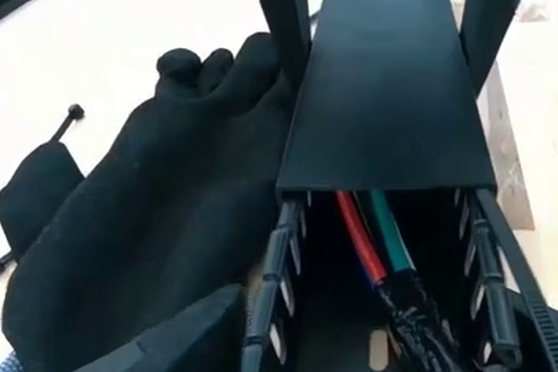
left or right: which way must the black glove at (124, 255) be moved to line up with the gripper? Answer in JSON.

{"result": "right"}

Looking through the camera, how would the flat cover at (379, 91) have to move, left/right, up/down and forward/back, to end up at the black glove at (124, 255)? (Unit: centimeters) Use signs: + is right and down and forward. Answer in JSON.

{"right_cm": -7.9, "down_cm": 4.9, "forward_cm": 0.7}

